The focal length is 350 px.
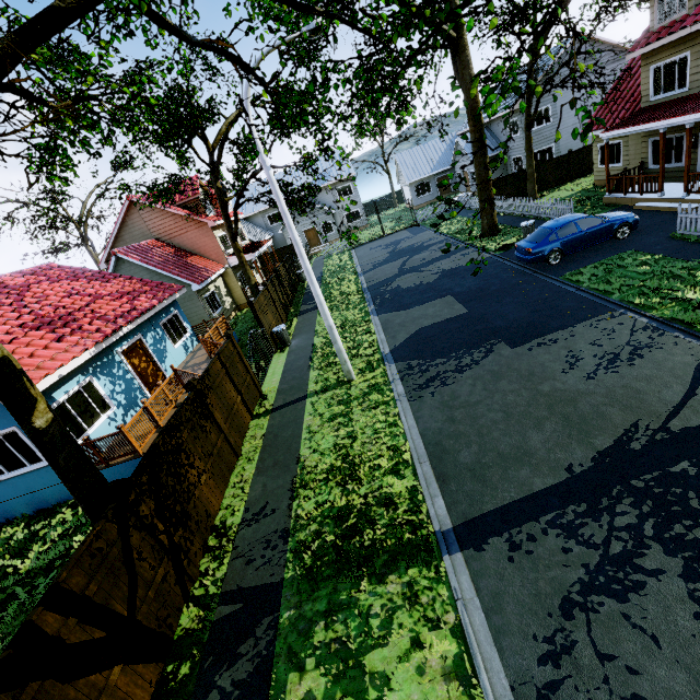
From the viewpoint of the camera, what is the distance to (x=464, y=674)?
4363 millimetres

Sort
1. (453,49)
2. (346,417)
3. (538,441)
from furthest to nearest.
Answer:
(453,49) > (346,417) > (538,441)

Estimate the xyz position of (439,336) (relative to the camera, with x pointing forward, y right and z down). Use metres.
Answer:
(12.45, 3.17, -0.49)

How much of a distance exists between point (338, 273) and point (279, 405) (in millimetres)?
16984

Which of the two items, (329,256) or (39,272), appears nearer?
(39,272)

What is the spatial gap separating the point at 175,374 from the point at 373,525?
9.60 metres

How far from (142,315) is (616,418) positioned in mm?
15728

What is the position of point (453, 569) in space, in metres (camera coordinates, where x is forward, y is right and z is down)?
(5.50, 1.62, 3.44)

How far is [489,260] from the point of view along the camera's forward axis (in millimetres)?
17797

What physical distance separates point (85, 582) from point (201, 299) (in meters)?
18.7

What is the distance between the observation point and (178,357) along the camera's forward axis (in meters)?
16.8

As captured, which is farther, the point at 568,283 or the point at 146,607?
the point at 568,283

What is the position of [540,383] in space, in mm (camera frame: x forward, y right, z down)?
(8500, 4635, 810)

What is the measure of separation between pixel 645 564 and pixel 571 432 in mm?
2612

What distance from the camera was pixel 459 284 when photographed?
16188mm

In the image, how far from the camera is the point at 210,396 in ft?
30.6

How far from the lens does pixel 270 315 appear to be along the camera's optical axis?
17.3 metres

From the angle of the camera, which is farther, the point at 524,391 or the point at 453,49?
the point at 453,49

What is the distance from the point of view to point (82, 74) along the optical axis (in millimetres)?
6020

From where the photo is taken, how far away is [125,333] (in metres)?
12.9

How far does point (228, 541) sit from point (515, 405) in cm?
701

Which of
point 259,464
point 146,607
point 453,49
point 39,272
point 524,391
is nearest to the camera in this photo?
point 146,607

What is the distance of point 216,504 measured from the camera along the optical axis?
26.6 feet
